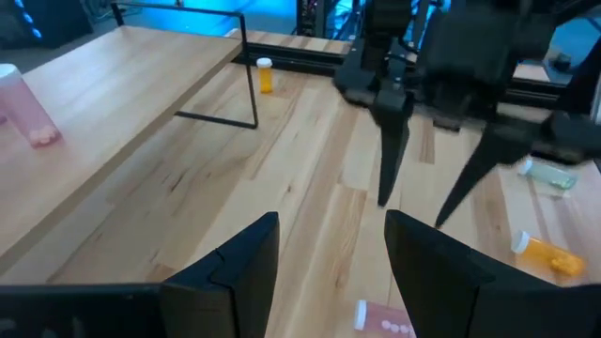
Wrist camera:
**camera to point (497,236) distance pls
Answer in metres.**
Roughly 0.362 metres.

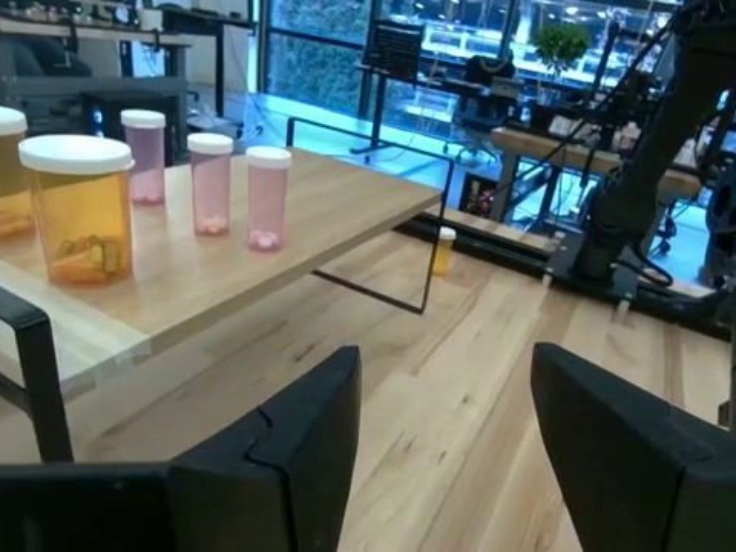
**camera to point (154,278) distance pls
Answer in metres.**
Roughly 0.274 metres.

